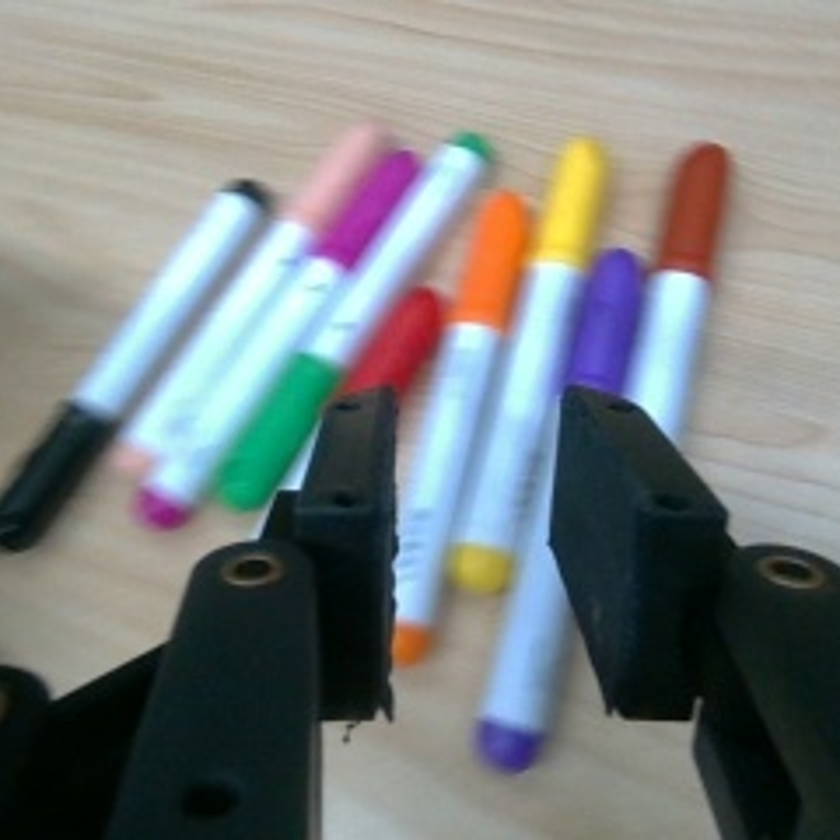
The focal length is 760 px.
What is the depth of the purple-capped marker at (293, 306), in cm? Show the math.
True size ≈ 13.2 cm
Endpoints: (148, 524), (398, 152)
Apparent size = √((398 − 148)² + (524 − 152)²) = 448 px
Distance from the camera = focal length × true size ÷ apparent size = 760 × 13.2 ÷ 448 = 22.4 cm
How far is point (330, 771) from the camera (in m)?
0.182
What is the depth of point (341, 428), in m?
0.095
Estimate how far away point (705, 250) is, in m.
0.201
